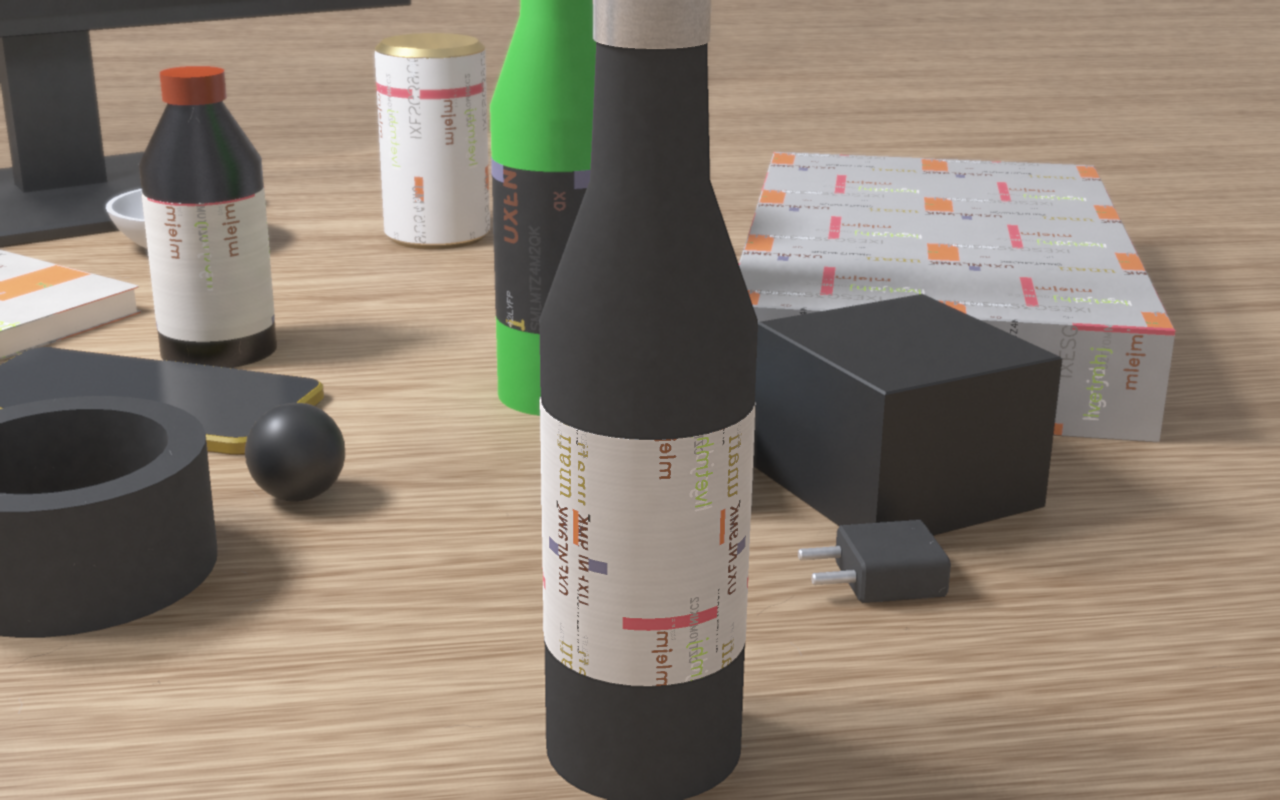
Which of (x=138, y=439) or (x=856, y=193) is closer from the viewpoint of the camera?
(x=138, y=439)

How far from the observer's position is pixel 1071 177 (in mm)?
931

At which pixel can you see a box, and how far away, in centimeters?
[976, 261], 77.3 centimeters

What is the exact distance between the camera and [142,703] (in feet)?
1.651

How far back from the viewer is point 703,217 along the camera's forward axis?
410 mm

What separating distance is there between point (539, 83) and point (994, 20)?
130.2 cm

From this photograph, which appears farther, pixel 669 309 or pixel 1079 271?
pixel 1079 271

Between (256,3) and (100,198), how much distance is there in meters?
0.173

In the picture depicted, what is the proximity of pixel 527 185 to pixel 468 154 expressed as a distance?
0.278 m

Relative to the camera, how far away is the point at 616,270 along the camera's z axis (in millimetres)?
406

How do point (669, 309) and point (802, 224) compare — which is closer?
point (669, 309)

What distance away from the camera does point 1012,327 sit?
2.276 ft

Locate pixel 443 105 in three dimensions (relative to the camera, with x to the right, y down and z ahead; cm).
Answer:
(-11.6, -17.4, 93.4)

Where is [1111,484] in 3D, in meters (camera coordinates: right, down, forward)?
(0.198, 0.035, 0.663)

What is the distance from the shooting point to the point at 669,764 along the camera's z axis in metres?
0.453

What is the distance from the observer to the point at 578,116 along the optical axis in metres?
0.675

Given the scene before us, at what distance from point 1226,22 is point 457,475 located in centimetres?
149.1

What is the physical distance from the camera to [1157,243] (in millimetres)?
997
